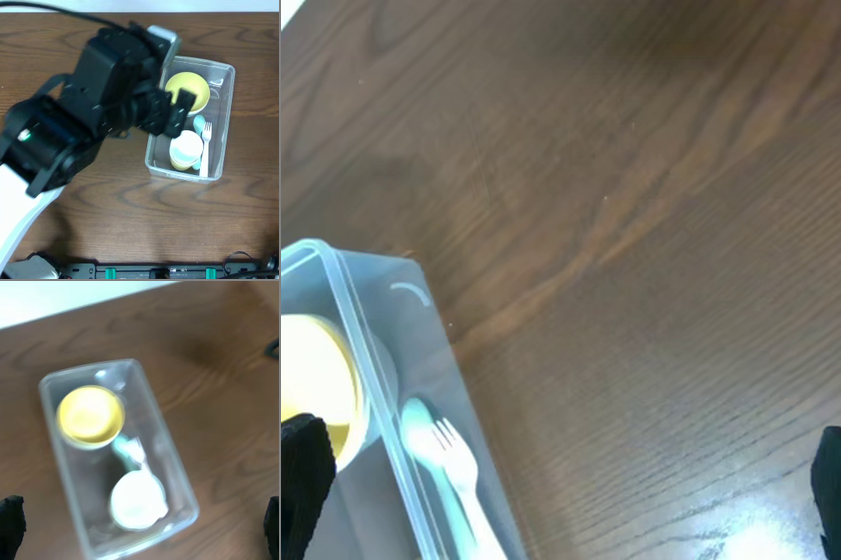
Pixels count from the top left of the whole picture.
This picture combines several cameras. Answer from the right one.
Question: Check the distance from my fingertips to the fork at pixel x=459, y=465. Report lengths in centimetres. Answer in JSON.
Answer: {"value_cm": 31.1}

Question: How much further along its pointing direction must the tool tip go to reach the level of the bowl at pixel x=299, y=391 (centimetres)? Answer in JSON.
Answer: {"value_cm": 22.1}

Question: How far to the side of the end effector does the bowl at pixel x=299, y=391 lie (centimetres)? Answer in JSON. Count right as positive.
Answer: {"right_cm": -19.3}

